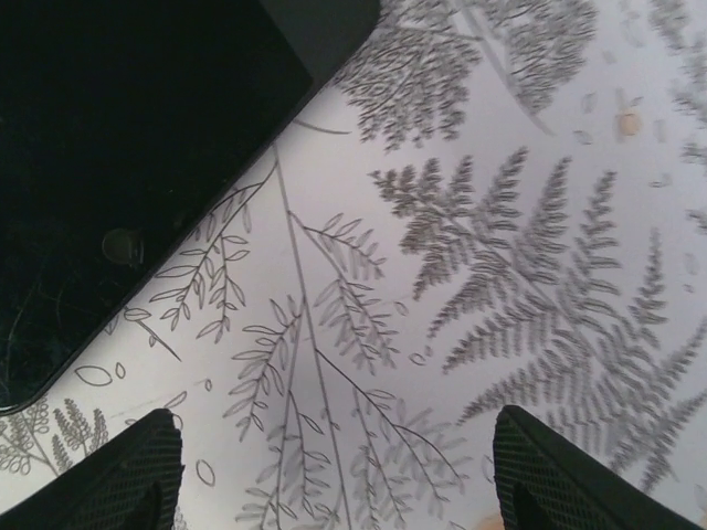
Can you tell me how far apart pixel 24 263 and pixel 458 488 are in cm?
13.9

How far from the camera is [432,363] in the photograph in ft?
0.486

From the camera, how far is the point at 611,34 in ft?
0.555

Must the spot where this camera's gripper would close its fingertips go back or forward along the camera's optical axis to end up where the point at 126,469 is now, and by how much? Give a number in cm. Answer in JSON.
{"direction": "back", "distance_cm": 2.5}

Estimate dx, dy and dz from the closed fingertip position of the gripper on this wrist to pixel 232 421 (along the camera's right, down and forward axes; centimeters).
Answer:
(-3.1, 0.8, 3.3)

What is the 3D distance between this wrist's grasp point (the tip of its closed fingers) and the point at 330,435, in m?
0.046

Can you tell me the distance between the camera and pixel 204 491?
12.6 cm

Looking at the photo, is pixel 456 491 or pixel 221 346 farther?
pixel 456 491

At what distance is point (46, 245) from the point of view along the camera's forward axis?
0.347 feet

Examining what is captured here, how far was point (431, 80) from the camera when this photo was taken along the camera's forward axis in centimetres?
14.7

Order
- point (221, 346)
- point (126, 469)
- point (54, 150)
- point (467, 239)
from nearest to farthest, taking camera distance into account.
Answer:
point (126, 469) < point (54, 150) < point (221, 346) < point (467, 239)

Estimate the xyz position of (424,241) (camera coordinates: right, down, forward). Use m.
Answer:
(0.022, -0.007, 0.147)

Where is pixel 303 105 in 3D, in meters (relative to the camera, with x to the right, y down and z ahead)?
(-0.014, -0.042, 0.126)

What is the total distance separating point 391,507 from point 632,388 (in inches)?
3.89

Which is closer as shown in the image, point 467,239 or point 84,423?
point 84,423

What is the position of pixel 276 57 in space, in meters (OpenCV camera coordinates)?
(-0.020, -0.053, 0.121)

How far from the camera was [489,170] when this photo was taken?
15.4 centimetres

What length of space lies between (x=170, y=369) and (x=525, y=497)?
89 mm

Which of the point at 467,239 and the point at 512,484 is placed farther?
the point at 467,239

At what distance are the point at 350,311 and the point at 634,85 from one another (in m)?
0.132

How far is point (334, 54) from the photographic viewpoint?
0.414 feet

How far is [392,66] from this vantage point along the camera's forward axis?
0.142m

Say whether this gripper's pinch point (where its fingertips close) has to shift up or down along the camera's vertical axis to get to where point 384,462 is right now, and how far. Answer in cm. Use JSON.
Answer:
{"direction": "down", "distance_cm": 2.5}

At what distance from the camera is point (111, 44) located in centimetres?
10.9

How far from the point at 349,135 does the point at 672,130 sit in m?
0.126

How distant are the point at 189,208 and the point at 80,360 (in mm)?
48

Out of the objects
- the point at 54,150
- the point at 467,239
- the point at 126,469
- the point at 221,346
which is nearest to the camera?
the point at 126,469
